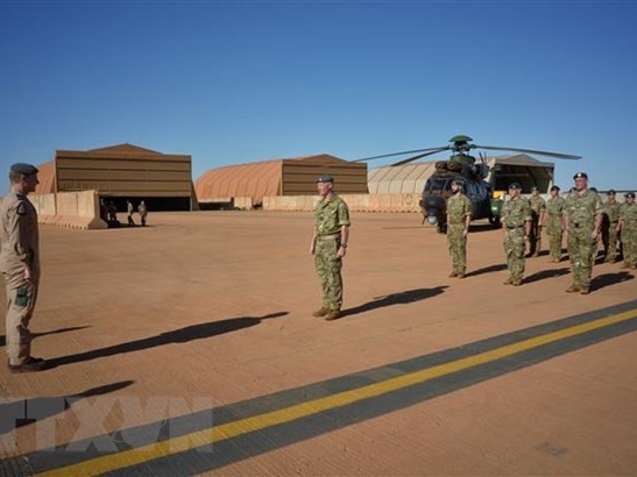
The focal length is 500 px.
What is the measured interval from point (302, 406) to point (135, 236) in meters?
17.7

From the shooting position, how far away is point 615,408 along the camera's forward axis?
144 inches

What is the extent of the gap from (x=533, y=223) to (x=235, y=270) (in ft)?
27.3

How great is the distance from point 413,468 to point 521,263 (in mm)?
6636

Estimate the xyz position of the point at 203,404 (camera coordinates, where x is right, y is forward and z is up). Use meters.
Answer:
(-0.88, 3.80, -1.26)

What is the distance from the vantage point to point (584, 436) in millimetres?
3239

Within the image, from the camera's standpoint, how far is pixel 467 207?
31.2 ft

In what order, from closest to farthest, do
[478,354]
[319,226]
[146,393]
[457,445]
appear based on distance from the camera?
[457,445], [146,393], [478,354], [319,226]

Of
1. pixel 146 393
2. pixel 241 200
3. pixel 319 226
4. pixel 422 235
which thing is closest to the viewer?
pixel 146 393

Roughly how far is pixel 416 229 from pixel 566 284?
13179 mm

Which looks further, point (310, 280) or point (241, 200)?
point (241, 200)

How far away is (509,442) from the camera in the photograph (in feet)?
10.4

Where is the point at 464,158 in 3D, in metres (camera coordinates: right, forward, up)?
(5.39, 18.65, 2.96)

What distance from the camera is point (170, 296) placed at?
797 cm

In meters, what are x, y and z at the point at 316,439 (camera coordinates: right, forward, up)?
(-0.02, 3.24, -1.30)

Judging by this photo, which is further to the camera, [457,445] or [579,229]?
[579,229]

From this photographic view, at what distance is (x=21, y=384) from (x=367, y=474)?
3110 mm

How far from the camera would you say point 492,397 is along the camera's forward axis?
3.86 metres

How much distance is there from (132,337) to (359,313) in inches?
114

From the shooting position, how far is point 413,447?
3.13m

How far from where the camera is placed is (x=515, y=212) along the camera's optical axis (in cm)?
891

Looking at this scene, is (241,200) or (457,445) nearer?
(457,445)

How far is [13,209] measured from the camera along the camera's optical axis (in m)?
4.37
